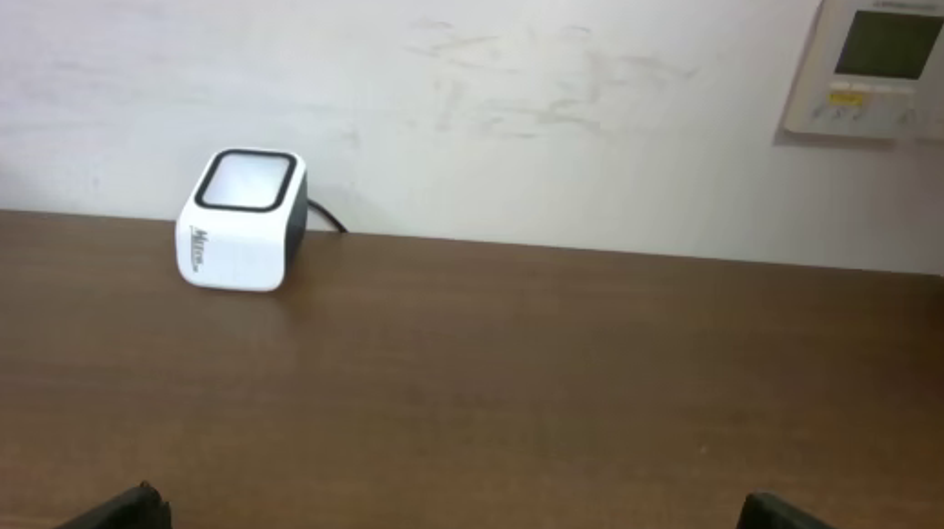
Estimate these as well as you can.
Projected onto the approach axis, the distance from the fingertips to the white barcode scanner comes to 0.406 m.
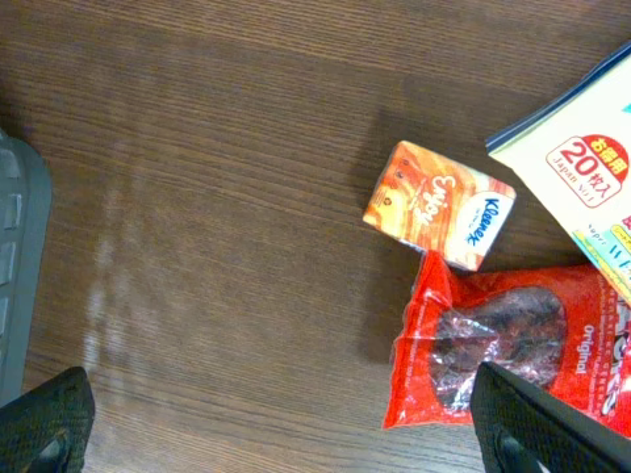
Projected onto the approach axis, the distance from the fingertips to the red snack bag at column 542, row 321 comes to 0.127 m.
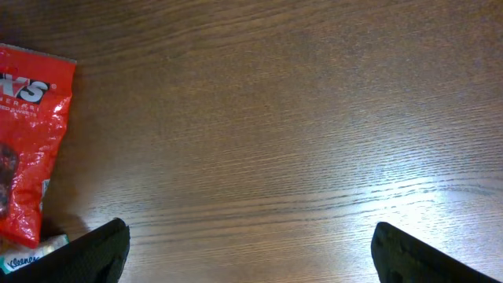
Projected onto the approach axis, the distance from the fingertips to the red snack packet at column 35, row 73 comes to 0.136 m.
